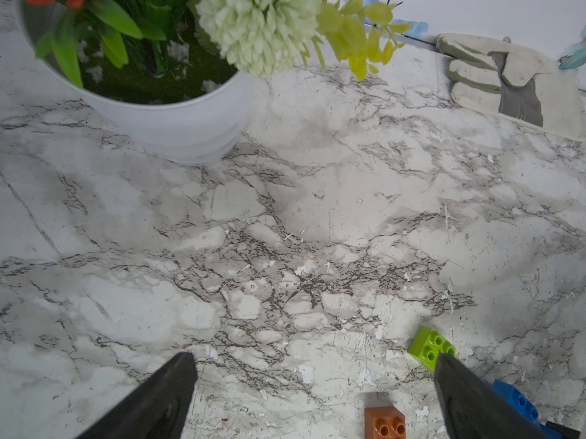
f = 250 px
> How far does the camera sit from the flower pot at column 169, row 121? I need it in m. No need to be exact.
0.15 m
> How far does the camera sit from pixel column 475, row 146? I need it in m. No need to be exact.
0.31 m
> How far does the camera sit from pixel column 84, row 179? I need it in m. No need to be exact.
0.24 m
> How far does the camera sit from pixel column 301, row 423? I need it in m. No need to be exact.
0.22 m
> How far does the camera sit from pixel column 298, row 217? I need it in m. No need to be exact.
0.26 m
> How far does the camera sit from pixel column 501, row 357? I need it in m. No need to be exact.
0.25 m
